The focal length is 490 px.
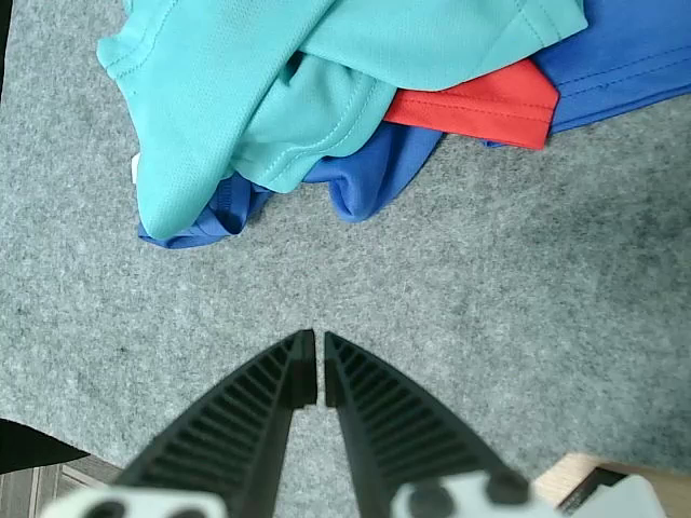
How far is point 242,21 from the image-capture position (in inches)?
7.37

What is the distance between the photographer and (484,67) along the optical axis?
199 mm

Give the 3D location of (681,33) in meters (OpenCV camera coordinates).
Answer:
(0.137, -0.091, 0.196)

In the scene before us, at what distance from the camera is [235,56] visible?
0.188 m

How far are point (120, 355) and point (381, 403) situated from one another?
0.896 feet

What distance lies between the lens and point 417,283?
0.796 feet

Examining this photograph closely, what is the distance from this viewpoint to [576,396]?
0.695 feet

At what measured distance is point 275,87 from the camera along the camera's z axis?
0.189m

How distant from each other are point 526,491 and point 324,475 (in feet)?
0.682

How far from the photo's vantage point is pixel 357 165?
216 mm

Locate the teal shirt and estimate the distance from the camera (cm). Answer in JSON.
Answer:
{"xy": [271, 76], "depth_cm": 18.7}

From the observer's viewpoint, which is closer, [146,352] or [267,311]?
[267,311]

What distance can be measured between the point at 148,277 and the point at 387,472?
0.268 meters

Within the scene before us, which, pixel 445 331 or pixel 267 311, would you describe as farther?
pixel 267 311

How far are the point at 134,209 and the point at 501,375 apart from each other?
24.6 centimetres

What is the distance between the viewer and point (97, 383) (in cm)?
33.0

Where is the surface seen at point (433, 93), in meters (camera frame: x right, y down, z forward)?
(0.039, -0.072, 0.212)

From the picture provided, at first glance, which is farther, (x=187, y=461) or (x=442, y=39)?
(x=442, y=39)
